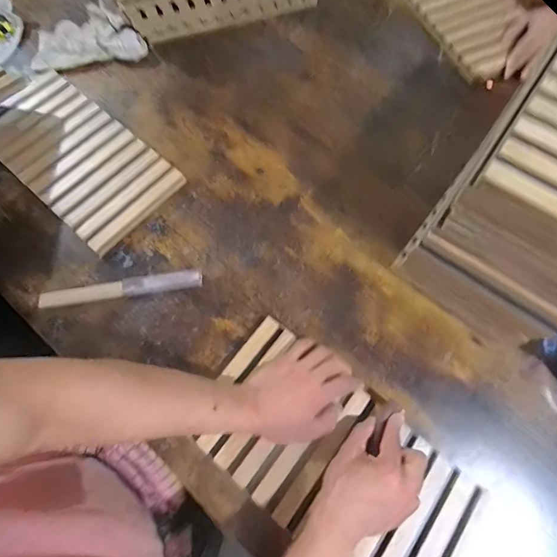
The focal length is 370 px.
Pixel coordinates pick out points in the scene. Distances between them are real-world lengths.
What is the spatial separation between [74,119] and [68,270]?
286mm

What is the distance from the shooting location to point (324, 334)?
549mm

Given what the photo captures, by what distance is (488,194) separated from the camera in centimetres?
32.1

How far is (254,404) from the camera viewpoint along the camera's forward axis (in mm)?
459

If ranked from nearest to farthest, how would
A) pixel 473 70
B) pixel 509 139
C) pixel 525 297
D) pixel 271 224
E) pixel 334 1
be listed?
pixel 509 139, pixel 525 297, pixel 271 224, pixel 473 70, pixel 334 1

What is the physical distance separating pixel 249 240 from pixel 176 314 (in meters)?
0.161

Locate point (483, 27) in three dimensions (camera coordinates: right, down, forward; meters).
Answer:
(0.412, -0.504, 0.696)

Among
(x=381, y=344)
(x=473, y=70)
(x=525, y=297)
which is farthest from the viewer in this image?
(x=473, y=70)

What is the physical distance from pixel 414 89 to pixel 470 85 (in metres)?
0.107

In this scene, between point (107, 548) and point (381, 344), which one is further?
point (381, 344)

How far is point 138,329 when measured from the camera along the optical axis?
56.5 cm

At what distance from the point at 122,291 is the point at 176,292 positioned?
78 mm

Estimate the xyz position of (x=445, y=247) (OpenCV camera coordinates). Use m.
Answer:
(0.196, -0.037, 0.427)

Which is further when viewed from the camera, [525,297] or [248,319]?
[248,319]

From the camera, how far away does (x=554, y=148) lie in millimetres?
322

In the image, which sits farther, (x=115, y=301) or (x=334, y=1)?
(x=334, y=1)

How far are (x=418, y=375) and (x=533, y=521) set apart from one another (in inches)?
8.26

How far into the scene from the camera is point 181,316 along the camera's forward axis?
569 millimetres

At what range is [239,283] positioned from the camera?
0.578m

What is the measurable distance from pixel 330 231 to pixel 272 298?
14.6 cm

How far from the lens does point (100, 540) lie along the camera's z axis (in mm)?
341

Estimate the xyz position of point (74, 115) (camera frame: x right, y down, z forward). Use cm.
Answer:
(-37.1, -29.8, 66.6)

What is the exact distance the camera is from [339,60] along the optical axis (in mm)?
712
